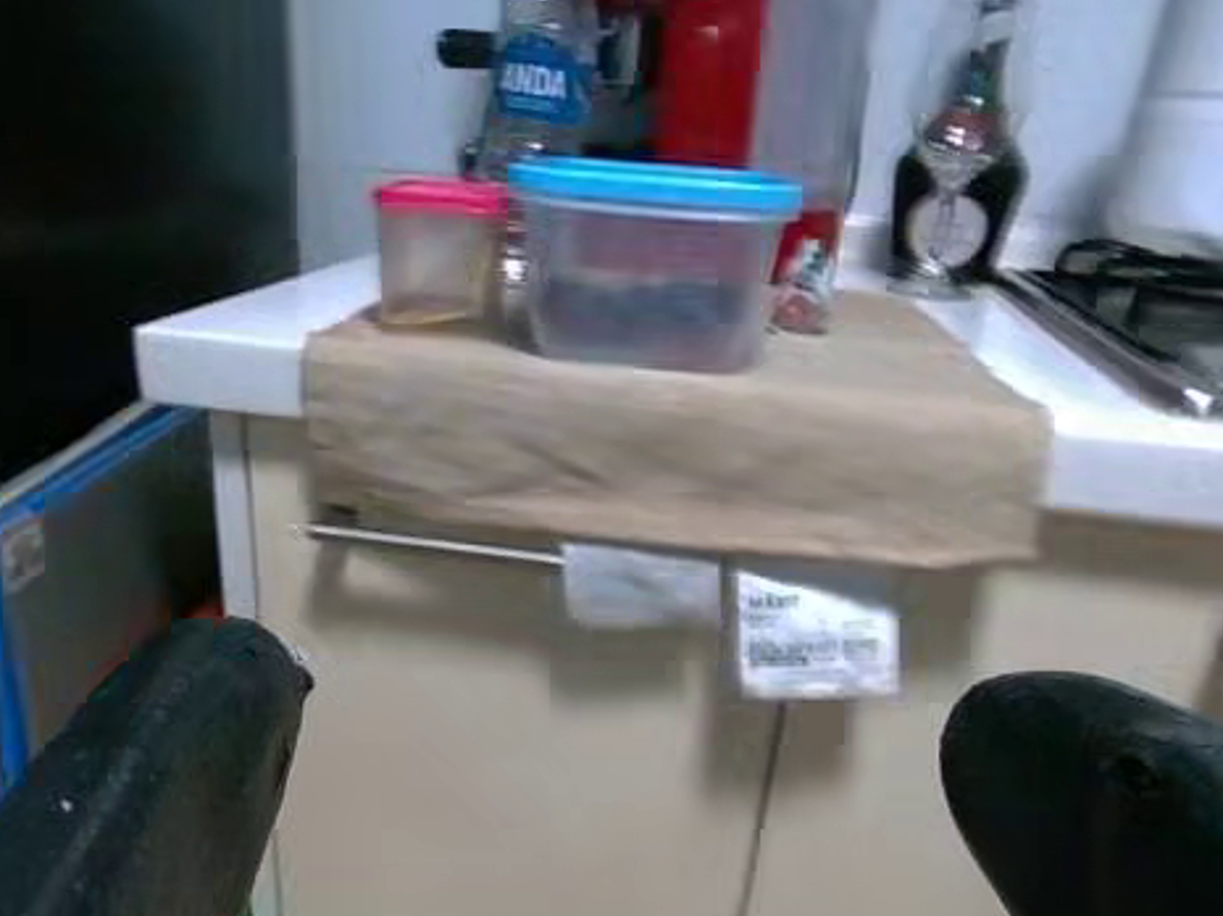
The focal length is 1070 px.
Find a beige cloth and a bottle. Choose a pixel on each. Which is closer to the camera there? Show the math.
Beige cloth: at (669, 422), depth ≈ 48.5 cm
Bottle: at (537, 82), depth ≈ 64.9 cm
Compare the depths: 48.5 < 64.9
Closer to the camera: beige cloth
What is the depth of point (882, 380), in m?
0.515
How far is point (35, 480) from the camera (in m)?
0.526
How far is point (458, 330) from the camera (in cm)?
53.2
